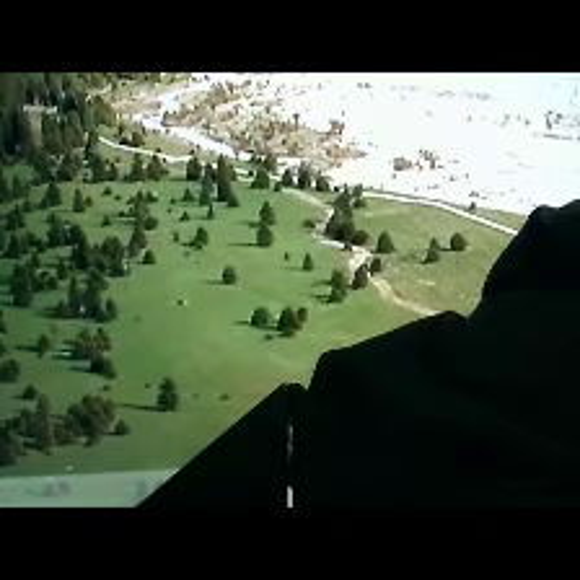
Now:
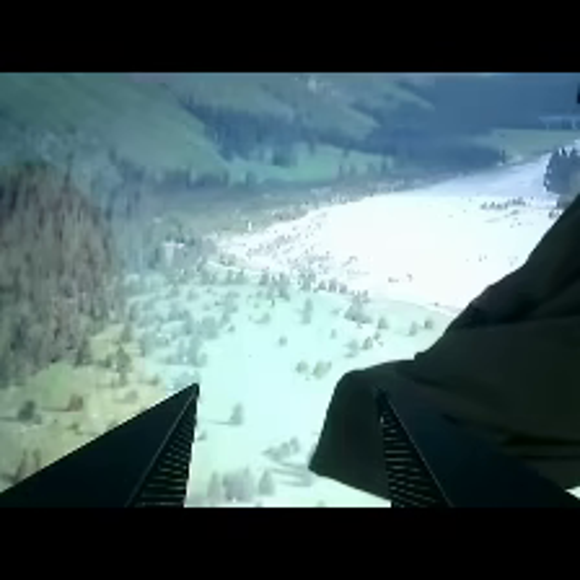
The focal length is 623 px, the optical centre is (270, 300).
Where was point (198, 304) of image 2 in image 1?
[92, 216]
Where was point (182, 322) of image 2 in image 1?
[71, 248]
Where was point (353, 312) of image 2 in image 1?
[338, 224]
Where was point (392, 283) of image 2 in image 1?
[401, 171]
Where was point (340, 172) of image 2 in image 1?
out of view
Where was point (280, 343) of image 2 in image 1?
[226, 280]
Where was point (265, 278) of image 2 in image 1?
[195, 167]
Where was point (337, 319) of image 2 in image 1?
[314, 238]
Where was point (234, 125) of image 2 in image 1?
out of view
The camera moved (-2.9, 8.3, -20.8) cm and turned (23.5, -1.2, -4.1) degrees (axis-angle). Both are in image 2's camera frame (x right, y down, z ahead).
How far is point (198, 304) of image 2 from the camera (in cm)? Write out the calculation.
In image 1: (92, 216)
Lens distortion: small
Corrected for the turn = (92, 216) rotated by (-23.5, 1.2, 4.1) degrees = (99, 463)
Parallax in y = 463 - 304 = 159 px
Pixels from centre = 463 - 300 = 163 px
Depth = (focal length * move down - pixels from centre * move ahead) / parallax = (623 * 8.3 - 163 * (-20.8)) / 159 = (5170.9 - (-3390.4)) / 159 = 8561.3 / 159 = 53.8 cm
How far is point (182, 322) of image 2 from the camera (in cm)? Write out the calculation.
In image 1: (71, 248)
Lens distortion: small
Corrected for the turn = (71, 248) rotated by (-23.5, 1.2, 4.1) degrees = (71, 496)
Parallax in y = 496 - 322 = 174 px
Pixels from centre = 496 - 300 = 196 px
Depth = (focal length * move down - pixels from centre * move ahead) / parallax = (623 * 8.3 - 196 * (-20.8)) / 174 = (5170.9 - (-4076.8)) / 174 = 9247.7 / 174 = 53.1 cm
